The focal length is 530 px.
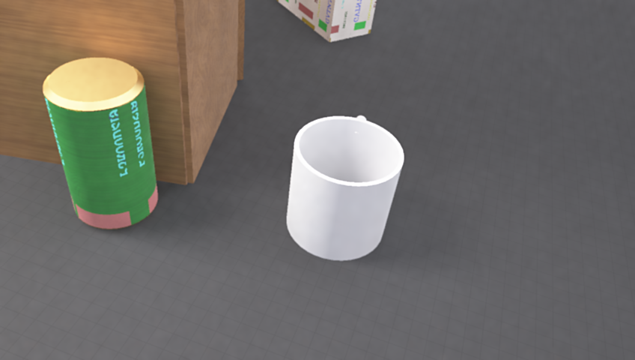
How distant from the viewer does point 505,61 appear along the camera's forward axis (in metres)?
0.73

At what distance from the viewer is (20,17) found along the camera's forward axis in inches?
15.22

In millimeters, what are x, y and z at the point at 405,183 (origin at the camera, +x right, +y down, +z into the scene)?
(85, 3, 513)

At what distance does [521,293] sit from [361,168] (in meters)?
0.17

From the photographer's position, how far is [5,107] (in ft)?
1.45

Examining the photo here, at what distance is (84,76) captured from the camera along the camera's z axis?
1.215 feet

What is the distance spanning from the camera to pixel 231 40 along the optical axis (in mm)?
541

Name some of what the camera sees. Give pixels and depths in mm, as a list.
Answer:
- mug (340,205): 391 mm
- can (103,140): 367 mm

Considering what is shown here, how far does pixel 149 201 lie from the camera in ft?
1.42

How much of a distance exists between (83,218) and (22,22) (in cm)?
15.2

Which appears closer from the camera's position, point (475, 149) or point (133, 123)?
point (133, 123)

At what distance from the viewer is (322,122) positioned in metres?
0.43

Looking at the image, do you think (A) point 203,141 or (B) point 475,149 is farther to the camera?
(B) point 475,149

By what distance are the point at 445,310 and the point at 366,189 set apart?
0.12 m

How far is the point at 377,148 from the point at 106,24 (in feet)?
0.74

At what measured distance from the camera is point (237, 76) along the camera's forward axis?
0.61 metres

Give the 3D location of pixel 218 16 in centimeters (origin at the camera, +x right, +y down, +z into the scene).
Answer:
(-8.8, -14.4, 47.1)
